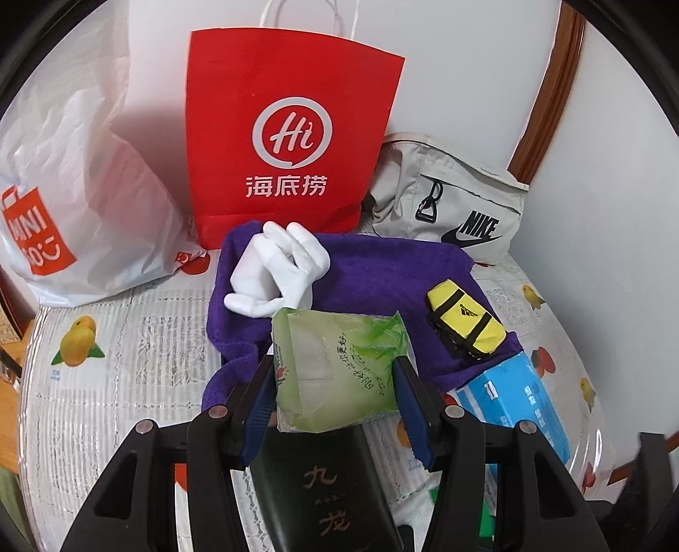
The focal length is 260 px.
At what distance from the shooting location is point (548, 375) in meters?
0.30

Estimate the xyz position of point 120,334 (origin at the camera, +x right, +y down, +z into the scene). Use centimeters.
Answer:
(-22.7, 4.2, 20.4)

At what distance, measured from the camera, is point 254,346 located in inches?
8.22

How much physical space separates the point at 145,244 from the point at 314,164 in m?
0.20

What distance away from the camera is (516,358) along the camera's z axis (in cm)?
22.8

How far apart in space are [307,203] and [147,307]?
0.23 m

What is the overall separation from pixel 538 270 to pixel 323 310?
625 mm

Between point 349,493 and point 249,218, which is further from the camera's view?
point 249,218

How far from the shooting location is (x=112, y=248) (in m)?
0.17

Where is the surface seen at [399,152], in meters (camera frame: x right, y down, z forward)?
(0.089, -0.196, 0.313)

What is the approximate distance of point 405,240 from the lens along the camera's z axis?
35.8 cm

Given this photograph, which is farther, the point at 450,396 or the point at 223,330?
the point at 450,396

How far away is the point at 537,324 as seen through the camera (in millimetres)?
371

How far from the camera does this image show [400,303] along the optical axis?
1.042 feet

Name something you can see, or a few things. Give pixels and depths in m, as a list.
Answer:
- fruit-print tablecloth (127, 361): 0.191 m
- white glove (276, 267): 0.216 m
- purple towel (382, 271): 0.347 m
- red paper bag (288, 136): 0.232 m
- small yellow bag (467, 322): 0.274 m
- grey Nike bag (449, 204): 0.341 m

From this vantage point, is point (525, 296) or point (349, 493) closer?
point (349, 493)

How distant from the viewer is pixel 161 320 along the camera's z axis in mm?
231

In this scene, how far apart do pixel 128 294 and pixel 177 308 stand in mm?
75
